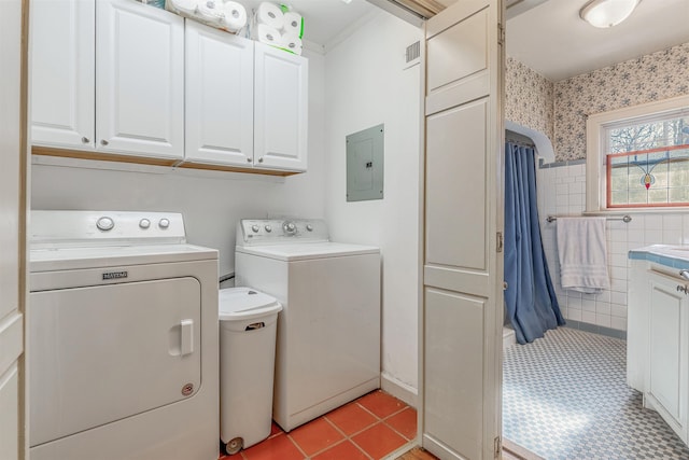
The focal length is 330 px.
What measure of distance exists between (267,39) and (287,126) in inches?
21.1

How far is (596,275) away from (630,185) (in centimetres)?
88

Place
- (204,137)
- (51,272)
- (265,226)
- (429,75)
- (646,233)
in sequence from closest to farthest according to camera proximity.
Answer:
1. (51,272)
2. (429,75)
3. (204,137)
4. (265,226)
5. (646,233)

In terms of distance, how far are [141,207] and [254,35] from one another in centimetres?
125

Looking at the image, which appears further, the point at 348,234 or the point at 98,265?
the point at 348,234

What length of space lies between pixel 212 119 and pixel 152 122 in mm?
306

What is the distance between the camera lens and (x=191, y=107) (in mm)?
1770

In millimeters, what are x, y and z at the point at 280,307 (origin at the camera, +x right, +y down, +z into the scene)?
(-331, 401, 1688)

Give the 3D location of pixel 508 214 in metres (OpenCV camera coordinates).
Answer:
(1.47, -0.14, 2.92)

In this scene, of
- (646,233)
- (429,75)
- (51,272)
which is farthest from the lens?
(646,233)

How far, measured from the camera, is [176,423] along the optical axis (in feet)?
4.59

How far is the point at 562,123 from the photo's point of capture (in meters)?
3.32

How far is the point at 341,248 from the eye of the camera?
2082 mm

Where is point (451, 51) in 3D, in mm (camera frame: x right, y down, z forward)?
(468, -781, 1426)

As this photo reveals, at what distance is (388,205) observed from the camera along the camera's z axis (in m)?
2.11

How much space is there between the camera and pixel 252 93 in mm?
1976

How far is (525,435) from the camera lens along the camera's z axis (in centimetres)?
166

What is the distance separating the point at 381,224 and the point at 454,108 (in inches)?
36.0

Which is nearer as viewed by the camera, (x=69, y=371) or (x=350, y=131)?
(x=69, y=371)

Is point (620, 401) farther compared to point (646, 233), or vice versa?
point (646, 233)

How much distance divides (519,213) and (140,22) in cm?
312

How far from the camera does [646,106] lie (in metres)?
2.82

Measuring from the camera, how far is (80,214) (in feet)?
5.32
